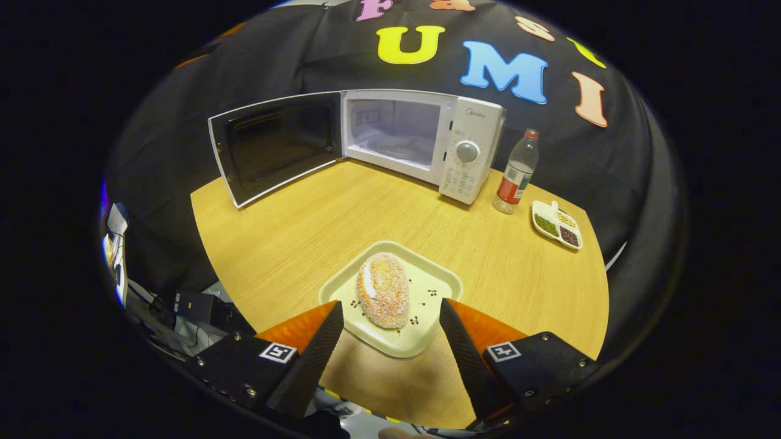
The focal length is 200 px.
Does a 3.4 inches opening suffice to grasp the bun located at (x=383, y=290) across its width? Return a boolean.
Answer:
true
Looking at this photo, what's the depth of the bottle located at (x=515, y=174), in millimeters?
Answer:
It's roughly 338 millimeters from the lens.
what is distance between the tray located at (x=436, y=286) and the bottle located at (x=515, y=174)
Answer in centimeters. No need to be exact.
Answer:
roughly 31 centimeters
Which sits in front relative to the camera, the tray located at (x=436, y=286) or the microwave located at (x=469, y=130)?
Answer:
The tray, I think.
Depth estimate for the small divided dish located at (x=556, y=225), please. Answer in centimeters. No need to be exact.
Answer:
Close to 35 centimeters.
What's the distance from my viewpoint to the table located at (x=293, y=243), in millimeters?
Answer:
287 millimeters or so.
